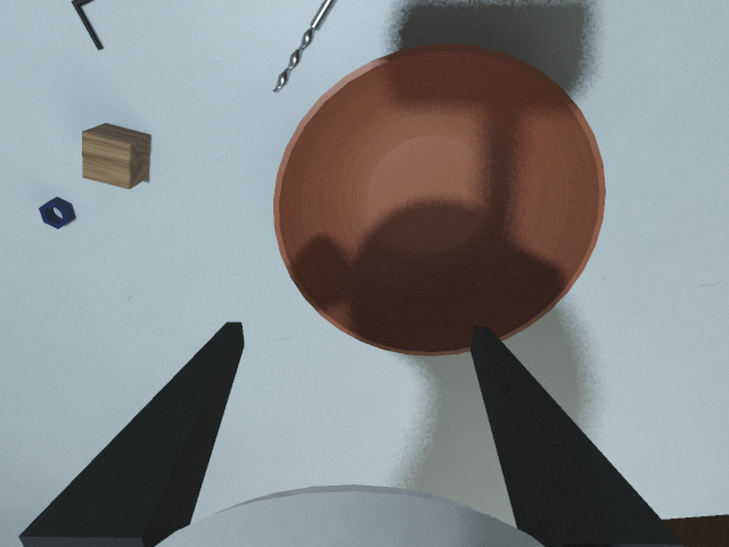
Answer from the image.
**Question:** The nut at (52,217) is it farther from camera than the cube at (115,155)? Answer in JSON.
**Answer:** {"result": true}

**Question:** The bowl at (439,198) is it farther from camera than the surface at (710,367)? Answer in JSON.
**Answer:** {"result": false}

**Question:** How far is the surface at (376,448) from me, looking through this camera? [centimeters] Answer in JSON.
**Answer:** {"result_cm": 38.9}

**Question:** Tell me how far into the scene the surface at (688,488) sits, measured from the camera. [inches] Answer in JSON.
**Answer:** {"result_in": 15.6}

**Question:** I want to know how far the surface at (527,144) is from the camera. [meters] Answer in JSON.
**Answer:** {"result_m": 0.257}

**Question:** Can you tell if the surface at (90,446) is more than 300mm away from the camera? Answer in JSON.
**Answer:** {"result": true}

